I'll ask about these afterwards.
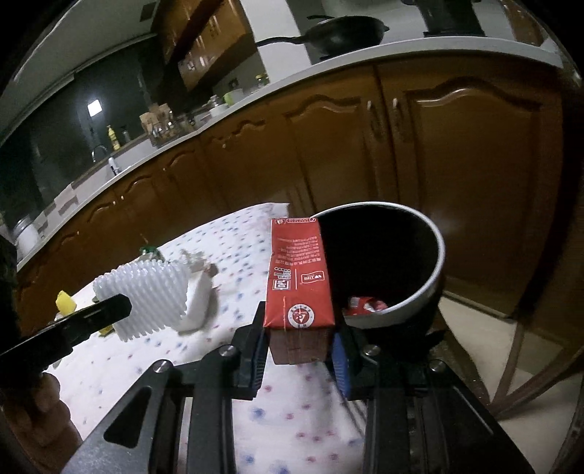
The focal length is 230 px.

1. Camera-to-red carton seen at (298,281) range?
11.0 cm
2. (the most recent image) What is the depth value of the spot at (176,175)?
133.7 cm
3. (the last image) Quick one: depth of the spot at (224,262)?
34.8 cm
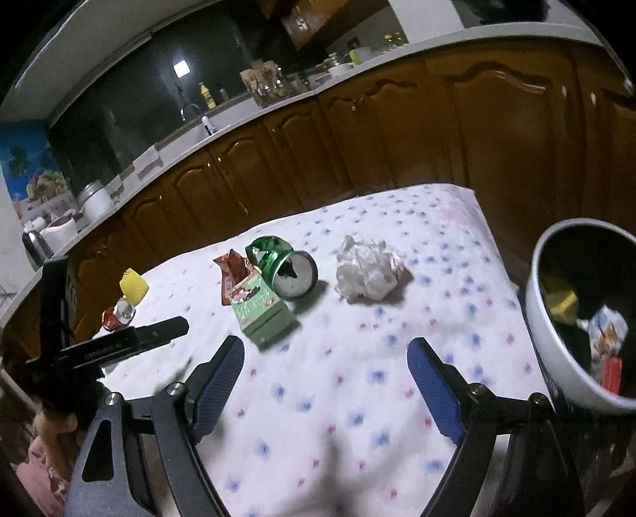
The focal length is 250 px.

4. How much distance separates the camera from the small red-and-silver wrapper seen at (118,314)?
38.6 cm
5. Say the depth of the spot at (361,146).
111.9 cm
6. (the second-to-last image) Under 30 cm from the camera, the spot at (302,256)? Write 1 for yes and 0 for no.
1
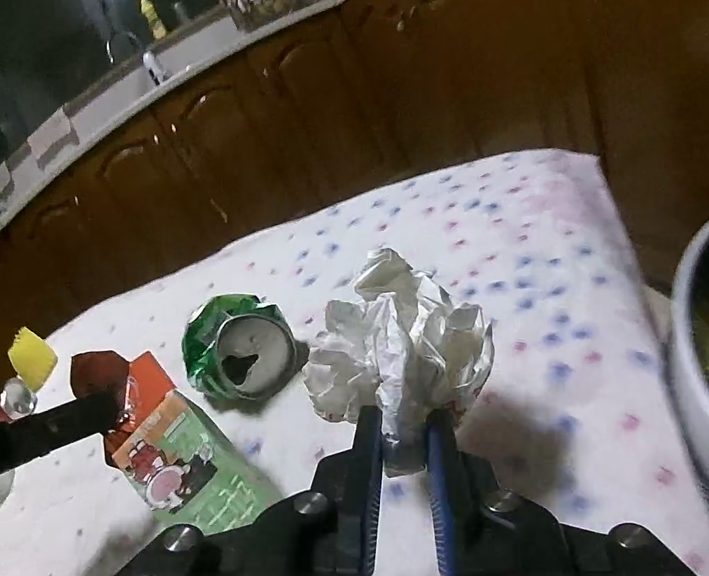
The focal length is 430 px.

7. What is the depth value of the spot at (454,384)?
11.3 cm
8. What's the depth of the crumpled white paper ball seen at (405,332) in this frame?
11.5 cm
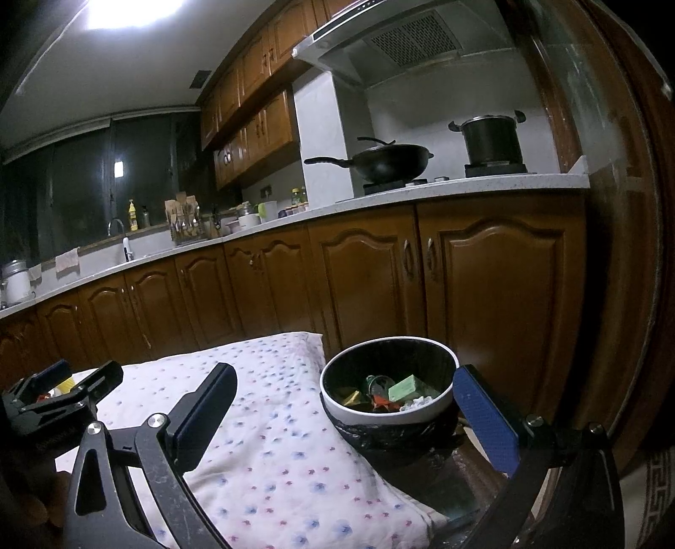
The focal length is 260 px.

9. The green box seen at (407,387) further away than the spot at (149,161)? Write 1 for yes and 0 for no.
0
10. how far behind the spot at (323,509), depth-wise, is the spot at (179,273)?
120.8 cm
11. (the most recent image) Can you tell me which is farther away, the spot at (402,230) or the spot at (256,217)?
The spot at (256,217)
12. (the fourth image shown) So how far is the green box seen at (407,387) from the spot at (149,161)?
256.5 cm
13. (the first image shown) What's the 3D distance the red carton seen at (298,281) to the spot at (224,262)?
26.4 cm
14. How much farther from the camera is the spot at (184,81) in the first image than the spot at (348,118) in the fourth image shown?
44.2 cm
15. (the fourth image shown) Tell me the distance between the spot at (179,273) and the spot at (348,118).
132.0 cm
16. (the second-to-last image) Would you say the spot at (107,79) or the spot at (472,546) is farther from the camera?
The spot at (107,79)
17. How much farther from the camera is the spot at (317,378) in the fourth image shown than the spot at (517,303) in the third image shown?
19.7 cm
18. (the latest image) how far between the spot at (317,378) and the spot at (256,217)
154.0 cm
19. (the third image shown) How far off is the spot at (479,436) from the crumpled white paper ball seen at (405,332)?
8.6 cm
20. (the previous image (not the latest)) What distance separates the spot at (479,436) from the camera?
17.2 cm
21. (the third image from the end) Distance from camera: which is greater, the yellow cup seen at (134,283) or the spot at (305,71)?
The spot at (305,71)
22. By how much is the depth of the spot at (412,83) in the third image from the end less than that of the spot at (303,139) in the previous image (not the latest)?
86.3 cm
